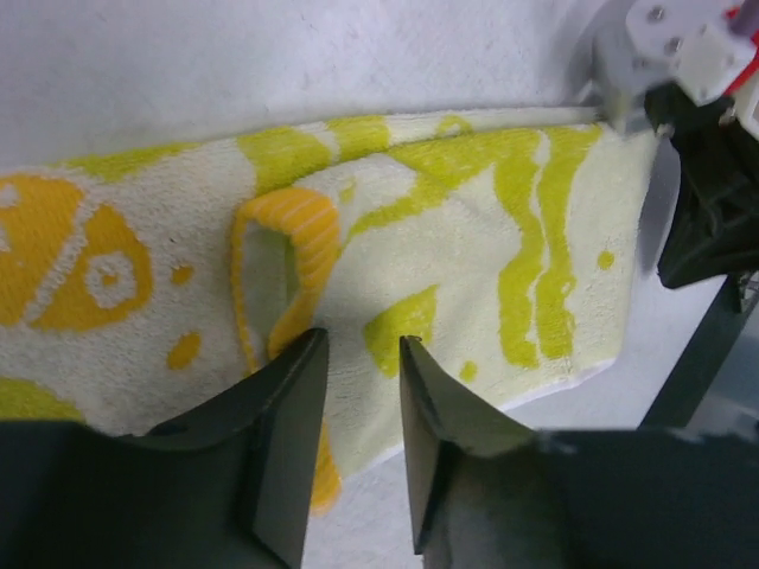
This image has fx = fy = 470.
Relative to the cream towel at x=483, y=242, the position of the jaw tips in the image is lower.
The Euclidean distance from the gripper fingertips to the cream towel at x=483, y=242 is 2.4 in.
